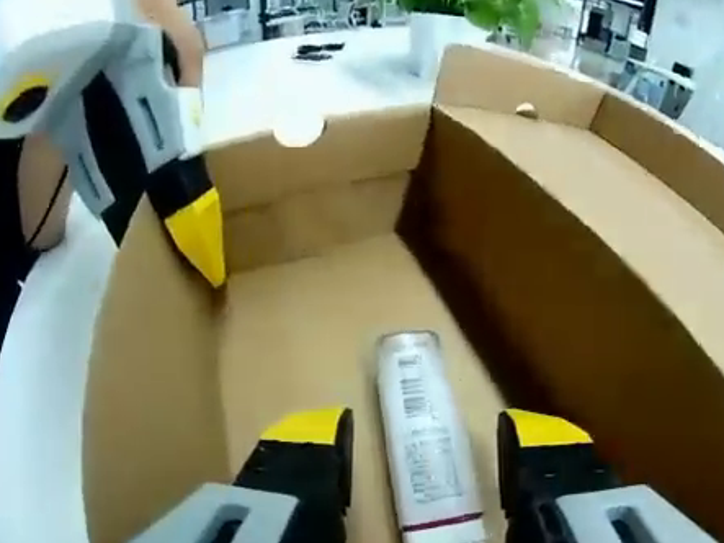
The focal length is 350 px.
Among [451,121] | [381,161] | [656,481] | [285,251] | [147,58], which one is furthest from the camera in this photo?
[285,251]

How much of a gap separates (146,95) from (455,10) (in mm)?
524

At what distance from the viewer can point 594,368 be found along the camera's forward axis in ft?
0.344

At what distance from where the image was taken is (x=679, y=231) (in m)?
0.111

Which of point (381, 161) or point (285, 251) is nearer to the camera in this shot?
point (381, 161)

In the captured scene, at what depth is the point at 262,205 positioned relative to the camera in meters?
0.193

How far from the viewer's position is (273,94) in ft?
1.734

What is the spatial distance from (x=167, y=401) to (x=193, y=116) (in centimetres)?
12.2

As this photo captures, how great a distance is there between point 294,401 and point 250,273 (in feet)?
0.320

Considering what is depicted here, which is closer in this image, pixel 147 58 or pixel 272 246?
pixel 147 58

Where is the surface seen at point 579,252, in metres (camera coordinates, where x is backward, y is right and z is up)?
(-0.105, 0.076, 0.006)

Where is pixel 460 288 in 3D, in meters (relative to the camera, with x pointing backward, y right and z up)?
(-0.201, 0.059, -0.011)

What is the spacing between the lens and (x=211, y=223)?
6.27 inches

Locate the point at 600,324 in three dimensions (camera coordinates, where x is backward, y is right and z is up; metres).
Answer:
(-0.099, 0.083, -0.020)

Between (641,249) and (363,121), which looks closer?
(641,249)

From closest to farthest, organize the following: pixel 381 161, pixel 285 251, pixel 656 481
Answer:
pixel 656 481
pixel 381 161
pixel 285 251

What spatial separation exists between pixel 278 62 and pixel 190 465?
3.010ft

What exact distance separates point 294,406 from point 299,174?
4.86 inches

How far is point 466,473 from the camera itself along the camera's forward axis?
107 millimetres

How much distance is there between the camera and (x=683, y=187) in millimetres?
149

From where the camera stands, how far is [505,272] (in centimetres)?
15.4

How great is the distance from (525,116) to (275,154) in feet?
0.548

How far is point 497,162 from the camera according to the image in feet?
0.467
